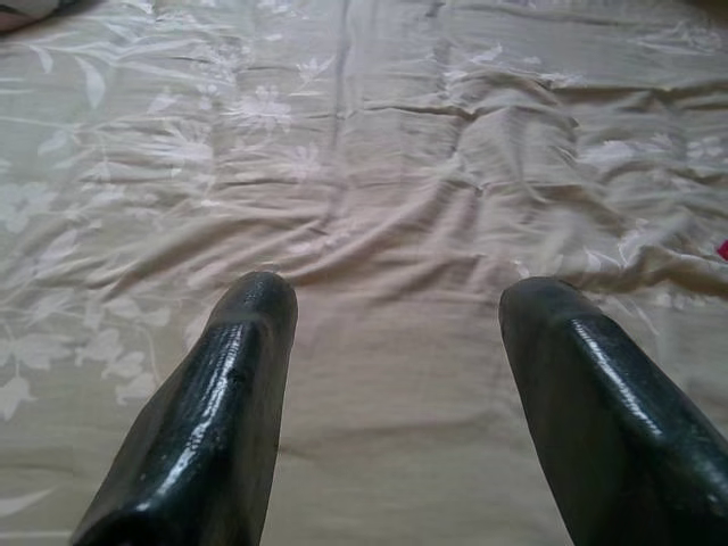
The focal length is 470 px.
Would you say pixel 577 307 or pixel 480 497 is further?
pixel 480 497

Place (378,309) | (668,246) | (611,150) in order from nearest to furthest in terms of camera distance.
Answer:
1. (378,309)
2. (668,246)
3. (611,150)

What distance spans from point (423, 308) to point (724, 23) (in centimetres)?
80.5

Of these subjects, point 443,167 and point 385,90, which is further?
point 385,90

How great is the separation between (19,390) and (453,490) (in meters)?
0.324

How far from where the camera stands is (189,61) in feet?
2.008

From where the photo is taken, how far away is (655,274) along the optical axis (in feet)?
1.451

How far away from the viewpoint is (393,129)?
556 millimetres

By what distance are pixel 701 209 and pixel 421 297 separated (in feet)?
1.153

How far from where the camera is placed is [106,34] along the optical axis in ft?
2.073

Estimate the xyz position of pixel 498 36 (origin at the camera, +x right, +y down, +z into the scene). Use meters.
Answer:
(0.207, -0.358, 0.697)

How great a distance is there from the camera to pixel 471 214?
478 millimetres

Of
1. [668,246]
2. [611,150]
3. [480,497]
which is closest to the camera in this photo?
[480,497]

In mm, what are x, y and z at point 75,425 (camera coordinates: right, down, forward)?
(-206, 111, 328)

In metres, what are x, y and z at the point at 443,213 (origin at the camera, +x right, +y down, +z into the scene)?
(0.082, -0.060, 0.476)

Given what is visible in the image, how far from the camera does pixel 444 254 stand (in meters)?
0.443

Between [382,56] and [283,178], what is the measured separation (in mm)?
279

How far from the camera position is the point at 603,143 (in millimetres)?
570

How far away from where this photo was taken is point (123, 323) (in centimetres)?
37.8

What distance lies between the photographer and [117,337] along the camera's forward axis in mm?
371

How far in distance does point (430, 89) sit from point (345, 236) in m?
0.284

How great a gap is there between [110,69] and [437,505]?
0.623 m

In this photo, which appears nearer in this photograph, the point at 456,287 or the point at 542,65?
the point at 456,287
